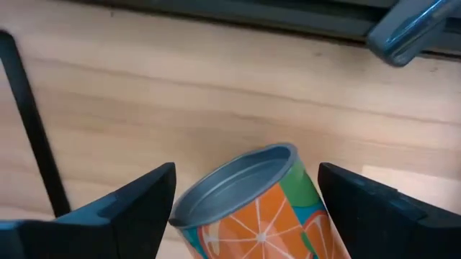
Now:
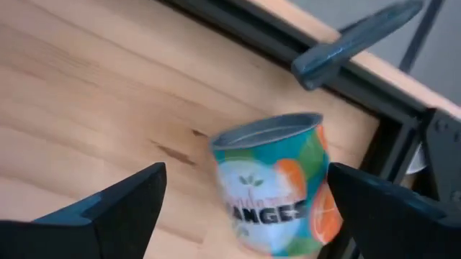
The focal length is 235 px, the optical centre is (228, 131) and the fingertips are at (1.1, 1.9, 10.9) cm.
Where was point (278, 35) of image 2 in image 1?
[341, 9]
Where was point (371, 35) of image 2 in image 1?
out of view
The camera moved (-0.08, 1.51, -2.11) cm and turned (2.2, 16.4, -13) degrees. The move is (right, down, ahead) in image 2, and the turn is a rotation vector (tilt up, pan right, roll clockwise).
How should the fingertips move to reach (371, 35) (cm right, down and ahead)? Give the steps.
Same point in image 1: out of view, so can't triangulate
Estimated depth: about 14.3 cm
Right of the camera = (x - centre x) * depth / focal length = (371 - 228) * 14.3 / 235 = 8.7 cm
Down from the camera = (y - centre y) * depth / focal length = (35 - 131) * 14.3 / 235 = -5.8 cm
From the fingertips = (right, down, depth) - fingertips = (8.7, -5.8, 14.3) - (1.1, 1.9, 10.9) = (7.6, -7.7, 3.4) cm
Between the fingers? no
